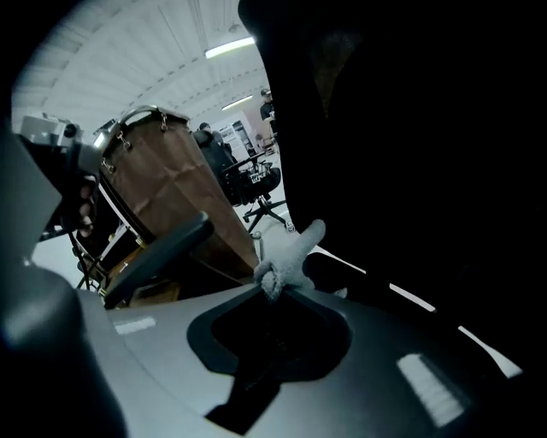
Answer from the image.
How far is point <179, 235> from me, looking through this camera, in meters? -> 0.152
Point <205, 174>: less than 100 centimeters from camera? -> Yes.
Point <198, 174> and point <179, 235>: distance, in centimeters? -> 45.4
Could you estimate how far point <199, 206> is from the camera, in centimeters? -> 44.7
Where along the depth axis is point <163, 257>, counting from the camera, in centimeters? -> 14.2
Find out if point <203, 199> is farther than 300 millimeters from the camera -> Yes.
